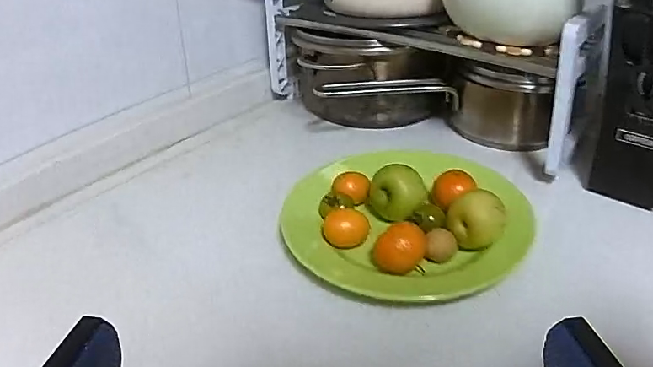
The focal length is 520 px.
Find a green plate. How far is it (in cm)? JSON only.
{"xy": [349, 269], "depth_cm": 39.7}
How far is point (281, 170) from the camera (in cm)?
56.3
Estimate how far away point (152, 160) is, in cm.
59.5
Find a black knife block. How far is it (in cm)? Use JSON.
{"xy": [625, 154], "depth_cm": 46.0}
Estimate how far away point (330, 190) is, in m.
0.486
